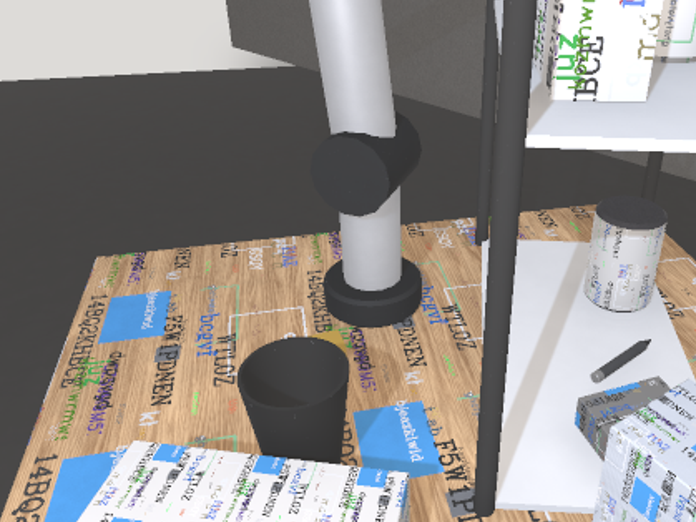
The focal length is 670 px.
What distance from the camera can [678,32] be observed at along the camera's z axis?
0.450 metres

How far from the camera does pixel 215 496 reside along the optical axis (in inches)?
18.50

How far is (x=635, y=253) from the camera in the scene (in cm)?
65.7

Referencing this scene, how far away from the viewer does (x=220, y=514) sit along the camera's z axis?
457 millimetres

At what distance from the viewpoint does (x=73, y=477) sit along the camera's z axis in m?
0.579

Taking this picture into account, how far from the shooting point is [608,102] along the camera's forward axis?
0.397m

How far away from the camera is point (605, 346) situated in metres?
0.655

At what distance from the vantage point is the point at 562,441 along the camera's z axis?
555 mm

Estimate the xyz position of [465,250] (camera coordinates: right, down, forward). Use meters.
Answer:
(0.154, -0.015, 0.846)
